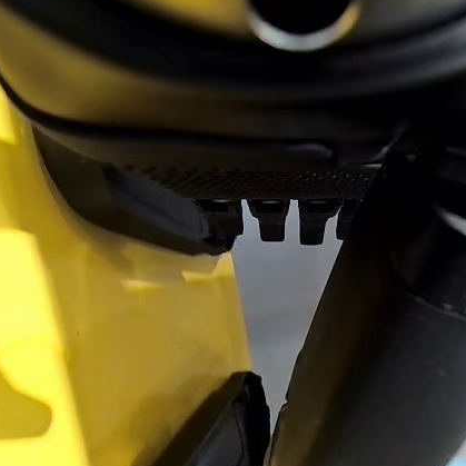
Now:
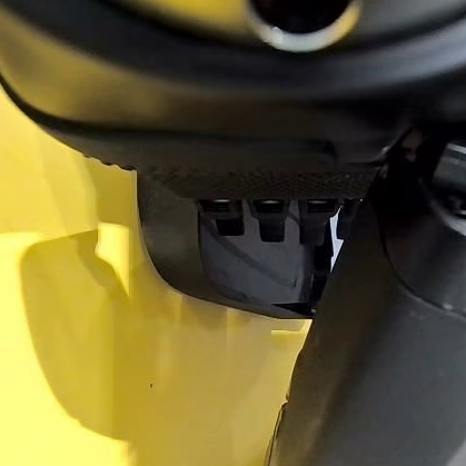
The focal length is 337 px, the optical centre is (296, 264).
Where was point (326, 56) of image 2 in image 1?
on the gripper
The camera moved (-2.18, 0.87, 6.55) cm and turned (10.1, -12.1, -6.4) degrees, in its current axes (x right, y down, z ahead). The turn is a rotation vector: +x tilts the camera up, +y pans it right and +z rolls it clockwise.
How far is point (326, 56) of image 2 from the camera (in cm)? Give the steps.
Same point in image 1: it moves with the camera, so can't triangulate
Estimated depth ≈ 4.3 cm
